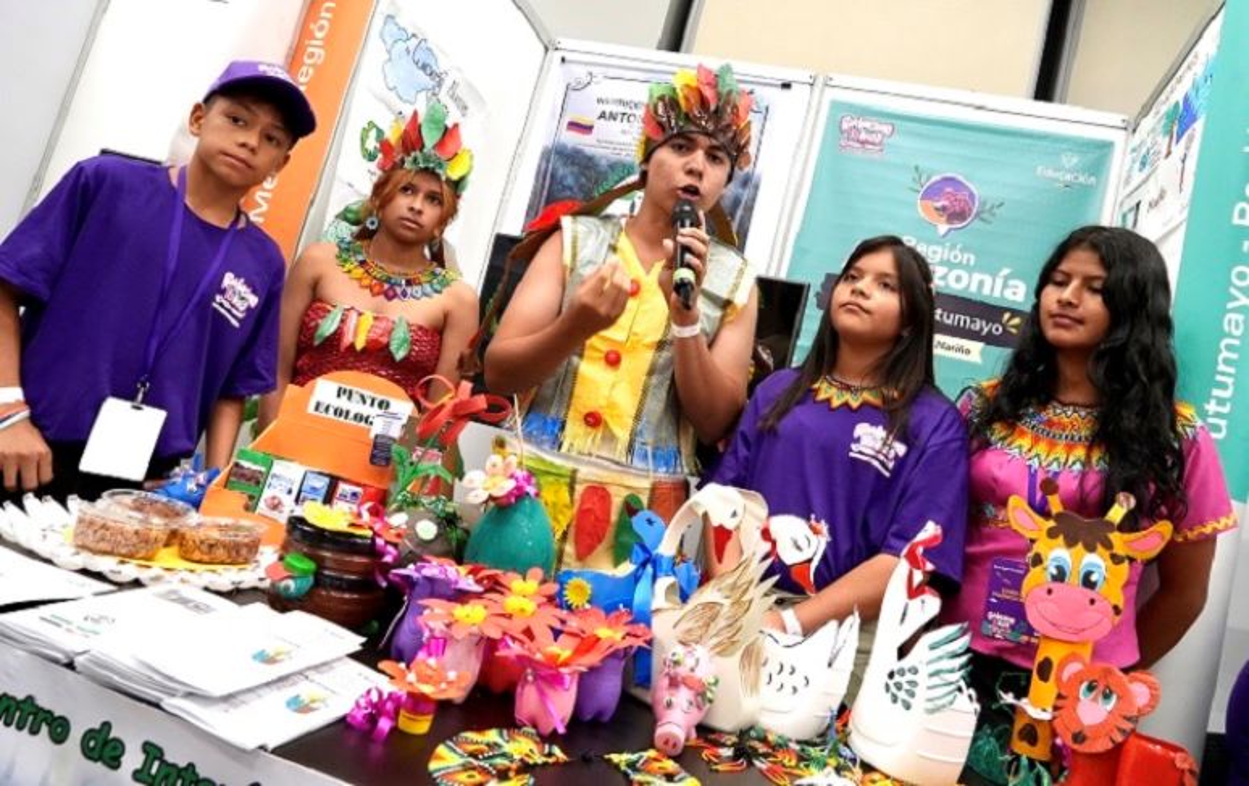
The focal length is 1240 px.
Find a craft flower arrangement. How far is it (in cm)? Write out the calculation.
Position in the image: (428, 465)
Edges: (415, 551), (460, 383)
Apparent size = sqrt((460 - 415)^2 + (551 - 383)^2) = 174 px
Actual size: about 27.2 cm
Distance = focal length * actual size / apparent size = 1240 * 27.2 / 174 = 193.8 cm
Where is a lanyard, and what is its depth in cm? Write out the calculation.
Position in the image: (168, 280)
Edges: (142, 402), (186, 168)
Apparent size = sqrt((186 - 142)^2 + (402 - 168)^2) = 238 px
Actual size: about 43.4 cm
Distance = focal length * actual size / apparent size = 1240 * 43.4 / 238 = 226.1 cm
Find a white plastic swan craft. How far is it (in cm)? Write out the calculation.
Position in the image: (739, 633)
Edges: (685, 507), (810, 736)
Apparent size = sqrt((810 - 685)^2 + (736 - 507)^2) = 261 px
Actual size: about 35.0 cm
Distance = focal length * actual size / apparent size = 1240 * 35.0 / 261 = 166.3 cm
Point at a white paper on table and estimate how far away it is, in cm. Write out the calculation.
Position in the image: (246, 649)
Edges: (139, 659), (360, 636)
Apparent size = sqrt((360 - 139)^2 + (659 - 636)^2) = 222 px
Actual size: about 26.6 cm
Distance = focal length * actual size / apparent size = 1240 * 26.6 / 222 = 148.6 cm
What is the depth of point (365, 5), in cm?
308.1
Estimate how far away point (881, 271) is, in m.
2.11
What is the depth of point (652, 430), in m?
2.15
